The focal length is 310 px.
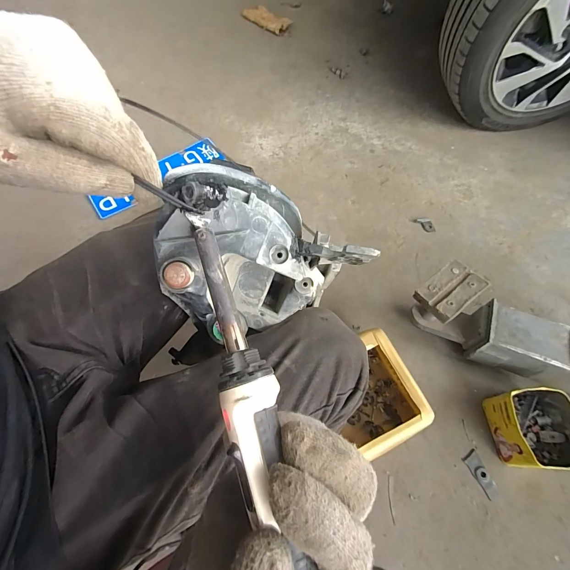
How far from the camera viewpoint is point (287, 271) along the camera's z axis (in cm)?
26.7

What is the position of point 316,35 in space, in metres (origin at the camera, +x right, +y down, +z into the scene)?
(0.142, -1.128, 1.389)

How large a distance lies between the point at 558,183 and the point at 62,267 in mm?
1297

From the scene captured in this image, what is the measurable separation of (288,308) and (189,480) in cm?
17.6

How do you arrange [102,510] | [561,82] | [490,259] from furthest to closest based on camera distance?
[561,82] > [490,259] > [102,510]

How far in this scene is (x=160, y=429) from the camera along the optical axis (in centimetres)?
26.9

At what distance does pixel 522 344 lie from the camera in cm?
60.4

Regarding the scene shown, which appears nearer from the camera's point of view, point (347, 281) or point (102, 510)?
point (102, 510)

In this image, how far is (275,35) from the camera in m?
1.394

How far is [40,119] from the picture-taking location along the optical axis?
0.137 metres

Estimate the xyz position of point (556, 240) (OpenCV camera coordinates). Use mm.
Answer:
(759, -123, 858)

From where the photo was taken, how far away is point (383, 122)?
1108mm

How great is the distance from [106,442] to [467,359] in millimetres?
723

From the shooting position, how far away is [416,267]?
0.825m

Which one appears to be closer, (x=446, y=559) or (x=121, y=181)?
(x=121, y=181)

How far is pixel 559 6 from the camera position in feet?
2.393

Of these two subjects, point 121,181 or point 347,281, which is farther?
point 347,281

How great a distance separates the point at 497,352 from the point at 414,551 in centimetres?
40.4

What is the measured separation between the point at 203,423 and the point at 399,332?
58.9cm

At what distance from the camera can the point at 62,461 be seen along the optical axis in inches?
9.98

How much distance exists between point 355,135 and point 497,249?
591 millimetres

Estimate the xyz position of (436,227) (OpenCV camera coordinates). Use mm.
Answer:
(438, -165, 888)

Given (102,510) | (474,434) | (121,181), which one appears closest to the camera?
(121,181)
